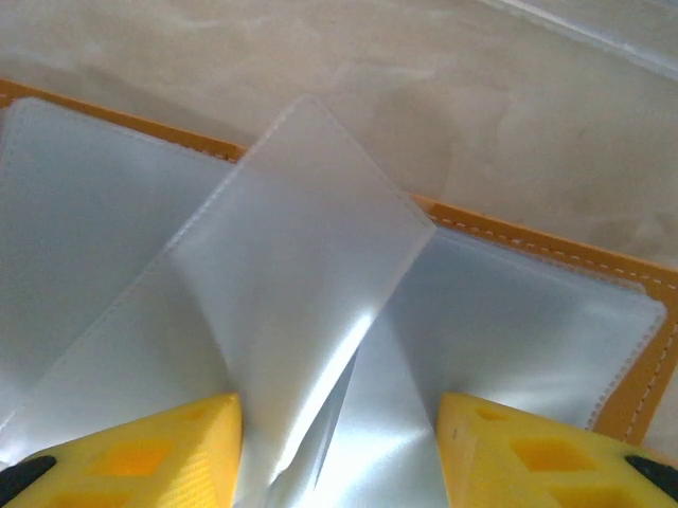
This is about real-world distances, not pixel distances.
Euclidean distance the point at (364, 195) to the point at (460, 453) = 53 mm
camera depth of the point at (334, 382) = 85 mm
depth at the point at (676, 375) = 93 mm
